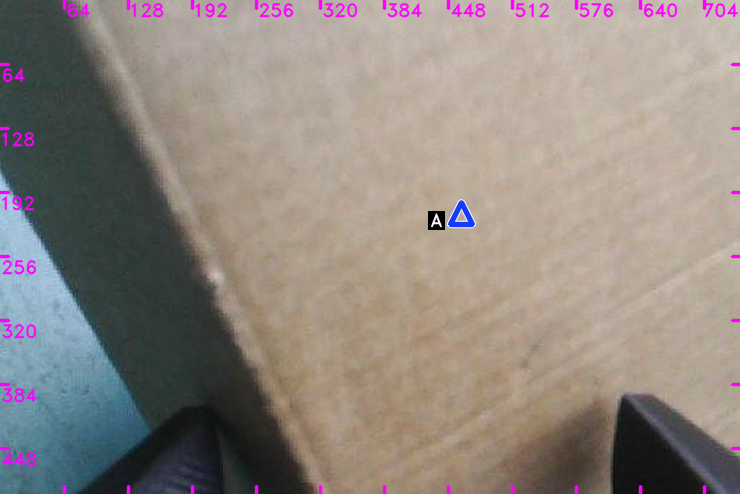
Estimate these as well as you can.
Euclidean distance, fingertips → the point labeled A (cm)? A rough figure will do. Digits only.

4

